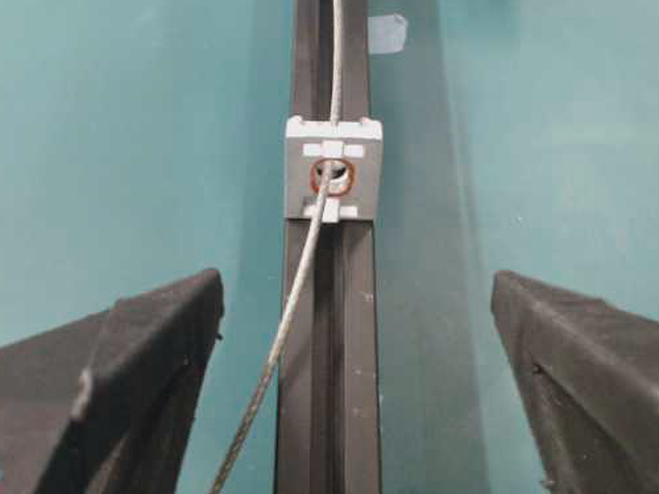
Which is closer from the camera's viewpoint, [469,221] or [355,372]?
[355,372]

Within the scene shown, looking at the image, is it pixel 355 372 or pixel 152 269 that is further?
pixel 152 269

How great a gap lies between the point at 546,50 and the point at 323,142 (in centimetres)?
13.9

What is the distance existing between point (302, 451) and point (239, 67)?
147mm

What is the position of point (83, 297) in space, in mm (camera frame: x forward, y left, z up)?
(219, 63, -13)

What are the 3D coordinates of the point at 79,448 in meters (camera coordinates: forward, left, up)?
(0.081, 0.024, -0.019)

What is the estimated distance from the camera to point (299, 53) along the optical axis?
0.219 meters

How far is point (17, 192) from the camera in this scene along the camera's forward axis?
0.238 m

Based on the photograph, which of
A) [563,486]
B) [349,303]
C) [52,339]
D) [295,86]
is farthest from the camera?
[295,86]

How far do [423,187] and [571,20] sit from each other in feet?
0.300

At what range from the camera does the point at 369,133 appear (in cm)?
16.7

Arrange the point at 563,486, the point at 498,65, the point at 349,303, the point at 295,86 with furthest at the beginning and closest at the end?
the point at 498,65, the point at 295,86, the point at 349,303, the point at 563,486

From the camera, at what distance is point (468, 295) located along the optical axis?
22.3 centimetres

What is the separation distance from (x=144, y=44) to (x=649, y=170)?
0.523 ft

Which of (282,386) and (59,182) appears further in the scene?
(59,182)

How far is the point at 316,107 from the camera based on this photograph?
210 mm

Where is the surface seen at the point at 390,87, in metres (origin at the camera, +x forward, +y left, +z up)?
(0.267, -0.019, 0.050)

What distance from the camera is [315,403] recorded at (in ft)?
0.545

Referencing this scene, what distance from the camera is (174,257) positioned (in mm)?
227

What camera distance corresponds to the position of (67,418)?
7.9cm

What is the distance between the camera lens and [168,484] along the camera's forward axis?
0.130m

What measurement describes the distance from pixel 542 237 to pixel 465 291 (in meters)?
0.029

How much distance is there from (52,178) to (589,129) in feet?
0.519
